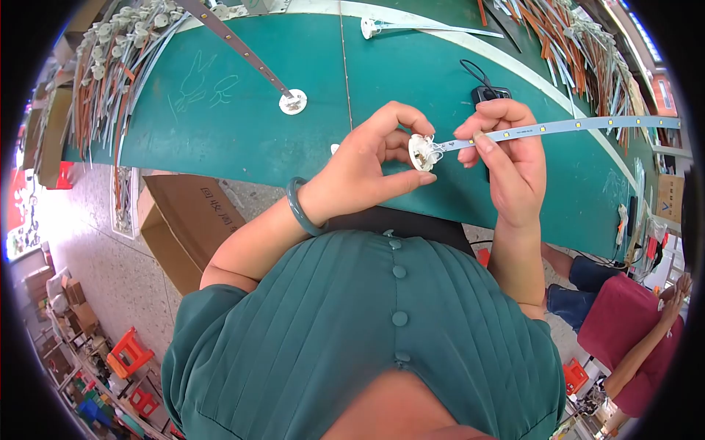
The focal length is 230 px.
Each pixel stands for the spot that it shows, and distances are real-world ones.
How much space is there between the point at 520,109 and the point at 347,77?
0.762ft

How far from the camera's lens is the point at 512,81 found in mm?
271

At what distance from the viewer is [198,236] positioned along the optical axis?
649 millimetres

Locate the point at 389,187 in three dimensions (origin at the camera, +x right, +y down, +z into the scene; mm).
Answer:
(32, -29, 198)

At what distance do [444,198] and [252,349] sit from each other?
307mm

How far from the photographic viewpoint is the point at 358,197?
0.20 meters

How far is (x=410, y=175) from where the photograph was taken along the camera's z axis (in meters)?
0.20

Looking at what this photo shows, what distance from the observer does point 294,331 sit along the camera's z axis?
153mm

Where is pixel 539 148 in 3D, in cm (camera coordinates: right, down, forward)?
(15.2, -5.9, 13.0)

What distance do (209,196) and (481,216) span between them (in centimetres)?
102.3

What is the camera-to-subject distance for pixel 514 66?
0.861ft

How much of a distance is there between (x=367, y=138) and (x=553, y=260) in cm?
139.7

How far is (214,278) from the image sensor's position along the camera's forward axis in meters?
0.25

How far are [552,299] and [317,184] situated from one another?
1.10m

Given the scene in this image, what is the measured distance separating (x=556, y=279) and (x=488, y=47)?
1.70 meters

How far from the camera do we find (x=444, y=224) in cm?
34.0

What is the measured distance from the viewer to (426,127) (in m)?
0.18

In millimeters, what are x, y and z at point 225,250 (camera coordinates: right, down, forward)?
(-170, 41, 263)
